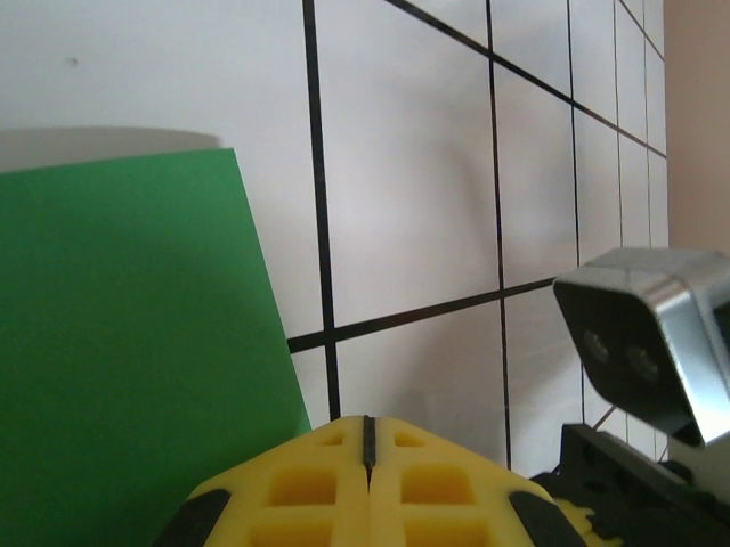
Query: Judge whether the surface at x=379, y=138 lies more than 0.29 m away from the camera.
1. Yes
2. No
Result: 2.
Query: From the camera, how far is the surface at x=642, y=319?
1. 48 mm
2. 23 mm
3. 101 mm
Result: 3.
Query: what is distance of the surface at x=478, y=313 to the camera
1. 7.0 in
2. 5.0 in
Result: 1.
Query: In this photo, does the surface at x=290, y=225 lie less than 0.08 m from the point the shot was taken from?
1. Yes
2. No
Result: 2.
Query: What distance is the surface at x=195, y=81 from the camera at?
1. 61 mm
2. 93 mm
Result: 2.
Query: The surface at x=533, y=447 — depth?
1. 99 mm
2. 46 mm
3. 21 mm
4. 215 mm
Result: 4.
